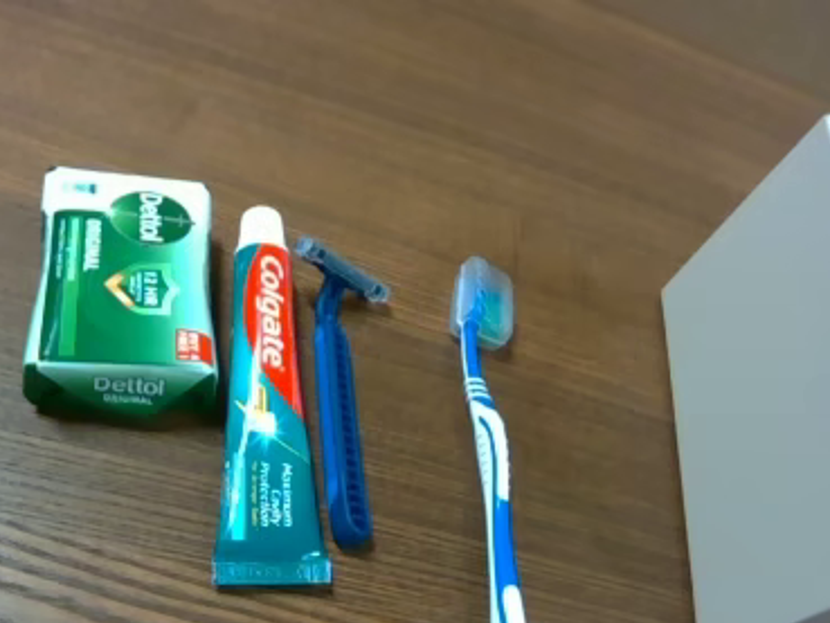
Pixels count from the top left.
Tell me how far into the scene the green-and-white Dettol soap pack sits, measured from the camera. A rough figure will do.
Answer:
21 cm
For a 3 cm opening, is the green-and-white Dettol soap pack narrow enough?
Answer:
No
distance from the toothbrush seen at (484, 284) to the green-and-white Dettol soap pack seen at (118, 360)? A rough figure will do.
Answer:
15 cm
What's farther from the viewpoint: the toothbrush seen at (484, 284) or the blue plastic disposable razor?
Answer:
The toothbrush
